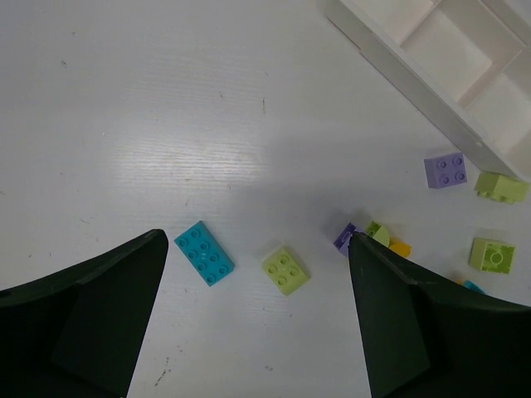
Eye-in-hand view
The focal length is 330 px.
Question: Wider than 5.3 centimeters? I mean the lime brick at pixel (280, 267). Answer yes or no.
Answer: No.

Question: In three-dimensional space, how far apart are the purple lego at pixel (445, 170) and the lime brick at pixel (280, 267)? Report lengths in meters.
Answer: roughly 0.195 meters

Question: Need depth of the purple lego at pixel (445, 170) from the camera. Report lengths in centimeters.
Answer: Approximately 32.9 centimeters.

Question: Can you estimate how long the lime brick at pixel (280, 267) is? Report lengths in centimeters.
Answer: Estimated 4.6 centimeters.

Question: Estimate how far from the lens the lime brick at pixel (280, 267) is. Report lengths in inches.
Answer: 13.5 inches from the camera.

